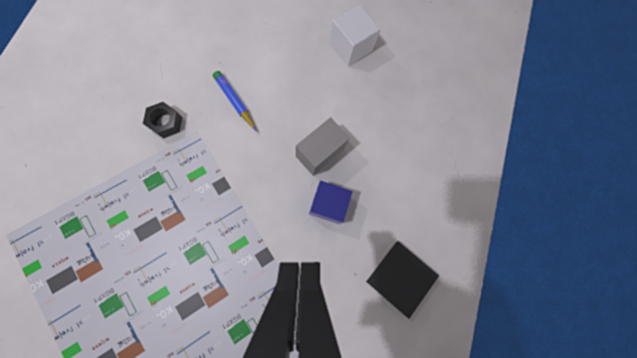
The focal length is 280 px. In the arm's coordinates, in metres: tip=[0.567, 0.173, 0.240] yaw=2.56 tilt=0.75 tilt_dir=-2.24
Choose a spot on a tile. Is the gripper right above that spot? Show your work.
Tile: pixel (402, 278)
Spot straight below the gripper: (298, 251)
Gap right in the image ≈ 0.110 m
Gap up in the image ≈ -0.028 m
Image right, in the arm's axes = (cos(yaw), sin(yaw)) = (cos(2.56), sin(2.56)) = (-0.836, 0.549)
Image up, in the arm's axes = (-sin(yaw), cos(yaw)) = (-0.549, -0.836)
Move = gap right × image right + gap up × image up = 0.110 × (-0.836, 0.549) + (-0.028) × (-0.549, -0.836) = (-0.077, 0.084) m
Target = tip + move = (0.567, 0.173) + (-0.077, 0.084) = (0.490, 0.257) m
Length of the move = √((-0.077)² + 0.084²) = 0.114 m
Lined up (within 0.02 m)? 0.114 ≥ 0.02, so no
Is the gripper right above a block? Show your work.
Block: pixel (330, 202)
Spot straight below the gripper: (298, 251)
Gap right in the image ≈ 0.032 m
Gap up in the image ≈ 0.049 m
Image right, in the arm's axes = (cos(yaw), sin(yaw)) = (cos(2.56), sin(2.56)) = (-0.836, 0.549)
Image up, in the arm's axes = (-sin(yaw), cos(yaw)) = (-0.549, -0.836)
Move = gap right × image right + gap up × image up = 0.032 × (-0.836, 0.549) + 0.049 × (-0.549, -0.836) = (-0.054, -0.023) m
Target = tip + move = (0.567, 0.173) + (-0.054, -0.023) = (0.513, 0.150) m
Length of the move = √((-0.054)² + (-0.023)²) = 0.059 m
Lined up (within 0.02 m)? 0.059 ≥ 0.02, so no
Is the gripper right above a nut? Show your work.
Nut: pixel (159, 112)
Spot straight below the gripper: (298, 251)
Gap right in the image ≈ -0.154 m
Gap up in the image ≈ 0.150 m
Image right, in the arm's axes = (cos(yaw), sin(yaw)) = (cos(2.56), sin(2.56)) = (-0.836, 0.549)
Image up, in the arm's axes = (-sin(yaw), cos(yaw)) = (-0.549, -0.836)
Move = gap right × image right + gap up × image up = -0.154 × (-0.836, 0.549) + 0.150 × (-0.549, -0.836) = (0.046, -0.210) m
Target = tip + move = (0.567, 0.173) + (0.046, -0.210) = (0.613, -0.037) m
Length of the move = √(0.046² + (-0.210)²) = 0.215 m
Lined up (within 0.02 m)? 0.215 ≥ 0.02, so no
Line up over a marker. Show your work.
Marker: pixel (233, 97)
Spot straight below the gripper: (298, 251)
Gap right in the image ≈ -0.074 m
Gap up in the image ≈ 0.169 m
Image right, in the arm's axes = (cos(yaw), sin(yaw)) = (cos(2.56), sin(2.56)) = (-0.836, 0.549)
Image up, in the arm's axes = (-sin(yaw), cos(yaw)) = (-0.549, -0.836)
Move = gap right × image right + gap up × image up = -0.074 × (-0.836, 0.549) + 0.169 × (-0.549, -0.836) = (-0.031, -0.182) m
Target = tip + move = (0.567, 0.173) + (-0.031, -0.182) = (0.536, -0.009) m
Length of the move = √((-0.031)² + (-0.182)²) = 0.185 m
Lined up already (within 0.02 m)? 0.185 ≥ 0.02, so no
